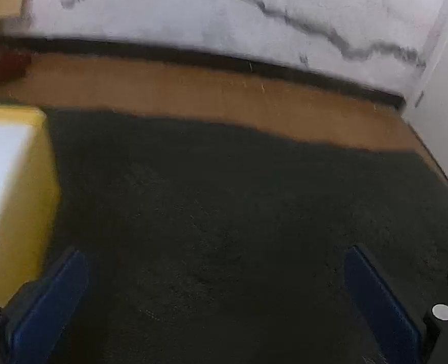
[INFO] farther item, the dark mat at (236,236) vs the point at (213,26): The point at (213,26).
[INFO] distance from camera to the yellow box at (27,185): 0.206 metres.
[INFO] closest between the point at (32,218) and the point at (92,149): The point at (32,218).
